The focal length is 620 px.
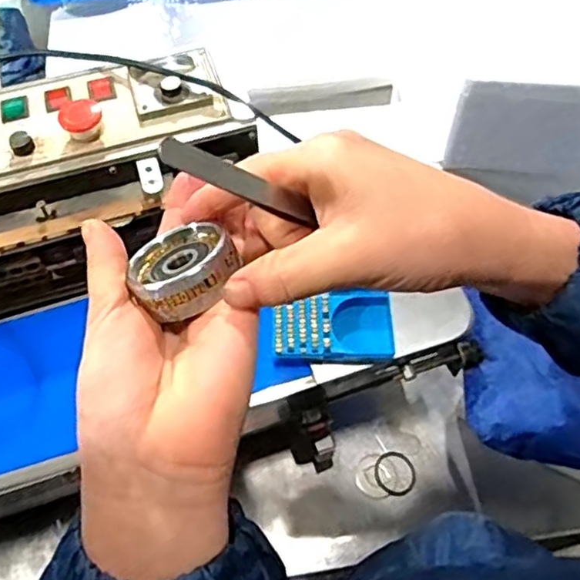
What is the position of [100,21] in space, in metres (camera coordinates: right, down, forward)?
(-0.304, -0.431, 0.930)

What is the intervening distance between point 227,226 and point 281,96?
66.5 cm

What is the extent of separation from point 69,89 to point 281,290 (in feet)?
1.431

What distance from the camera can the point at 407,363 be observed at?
1.902 ft

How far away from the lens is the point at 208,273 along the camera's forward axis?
255 millimetres

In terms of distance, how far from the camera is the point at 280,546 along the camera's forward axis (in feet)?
2.138

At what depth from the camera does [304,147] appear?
24.2 cm

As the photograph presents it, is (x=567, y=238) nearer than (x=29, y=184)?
Yes

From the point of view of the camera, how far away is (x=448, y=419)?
2.293 feet

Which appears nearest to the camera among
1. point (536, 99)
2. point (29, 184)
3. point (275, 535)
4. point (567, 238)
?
point (567, 238)

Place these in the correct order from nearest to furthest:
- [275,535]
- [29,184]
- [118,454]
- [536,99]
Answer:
1. [118,454]
2. [29,184]
3. [536,99]
4. [275,535]

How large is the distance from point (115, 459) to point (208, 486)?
3.4 cm

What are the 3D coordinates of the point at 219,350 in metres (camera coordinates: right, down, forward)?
(-0.027, 0.022, 0.242)

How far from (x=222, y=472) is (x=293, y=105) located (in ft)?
2.555

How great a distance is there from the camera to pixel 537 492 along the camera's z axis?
2.427 feet

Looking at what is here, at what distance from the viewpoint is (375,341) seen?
0.540 m

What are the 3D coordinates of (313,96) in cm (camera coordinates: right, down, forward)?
(3.6, -29.2, 90.0)

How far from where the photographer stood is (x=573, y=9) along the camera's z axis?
684 millimetres

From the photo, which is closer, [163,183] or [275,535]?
[163,183]

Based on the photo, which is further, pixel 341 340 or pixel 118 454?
pixel 341 340

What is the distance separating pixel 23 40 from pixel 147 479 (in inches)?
36.20

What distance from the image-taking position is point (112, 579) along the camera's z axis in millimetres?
224
